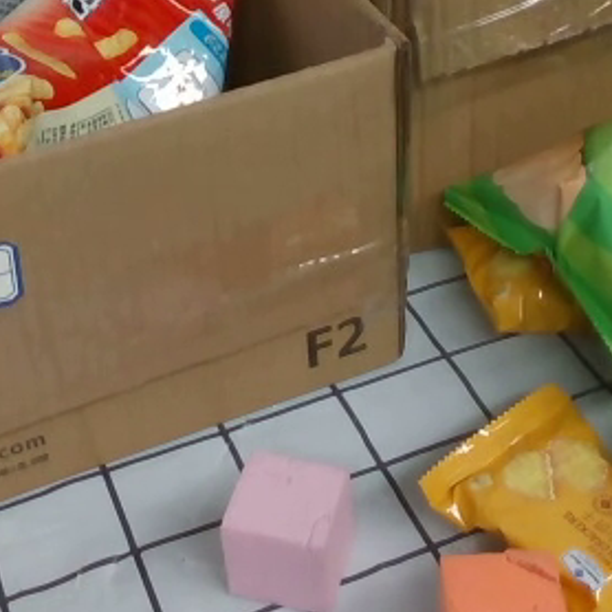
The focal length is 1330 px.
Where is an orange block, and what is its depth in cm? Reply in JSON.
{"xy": [500, 599], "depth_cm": 40.8}
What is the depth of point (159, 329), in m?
0.477
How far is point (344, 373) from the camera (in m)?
0.532
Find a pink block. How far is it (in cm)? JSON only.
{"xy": [289, 522], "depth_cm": 44.3}
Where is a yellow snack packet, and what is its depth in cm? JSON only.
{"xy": [533, 478], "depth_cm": 45.4}
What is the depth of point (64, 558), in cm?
48.2
